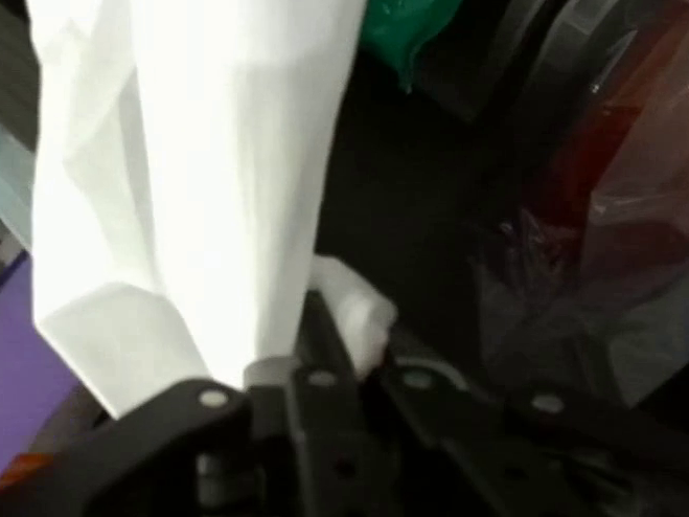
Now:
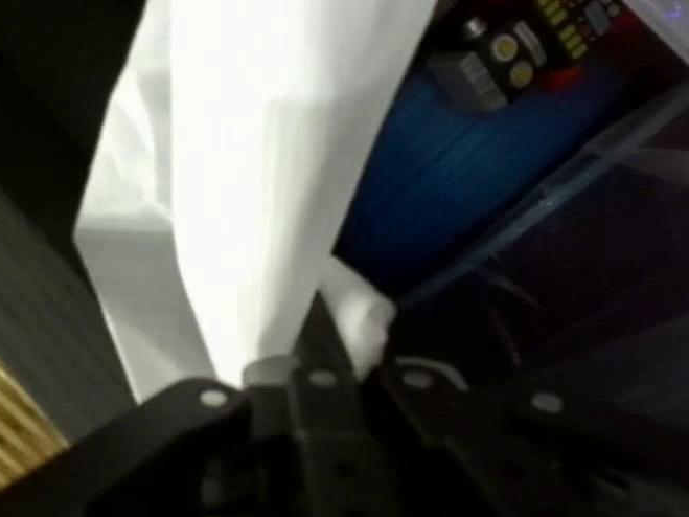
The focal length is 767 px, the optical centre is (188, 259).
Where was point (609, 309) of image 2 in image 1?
out of view
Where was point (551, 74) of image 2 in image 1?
out of view
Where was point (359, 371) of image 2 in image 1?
on the gripper
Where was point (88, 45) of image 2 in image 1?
[343, 168]
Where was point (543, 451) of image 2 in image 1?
on the gripper
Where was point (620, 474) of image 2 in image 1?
on the gripper
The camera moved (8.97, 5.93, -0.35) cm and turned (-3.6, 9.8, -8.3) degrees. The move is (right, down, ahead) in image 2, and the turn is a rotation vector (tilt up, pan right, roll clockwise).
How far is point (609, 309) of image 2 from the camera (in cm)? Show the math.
Match in image 1: out of view, so can't triangulate
Depth ≈ 26.3 cm
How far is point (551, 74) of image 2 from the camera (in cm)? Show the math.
Match in image 1: out of view, so can't triangulate
Depth ≈ 29.2 cm
